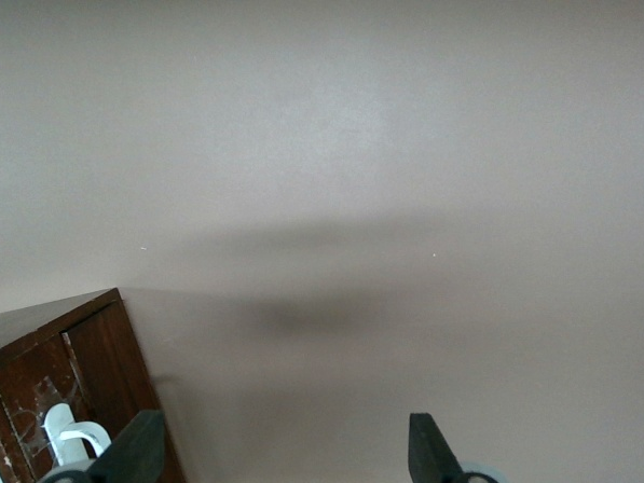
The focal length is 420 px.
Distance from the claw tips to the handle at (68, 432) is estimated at 11 inches.
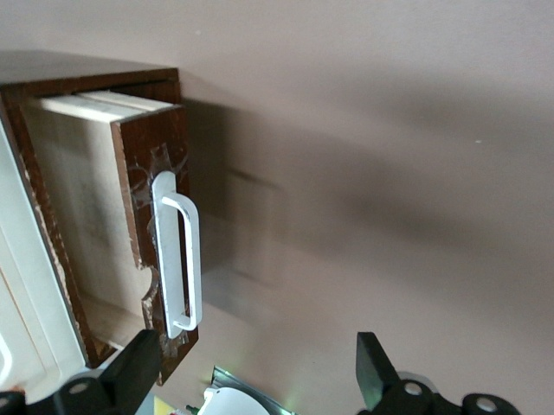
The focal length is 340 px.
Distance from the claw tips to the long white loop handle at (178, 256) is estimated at 9 inches.
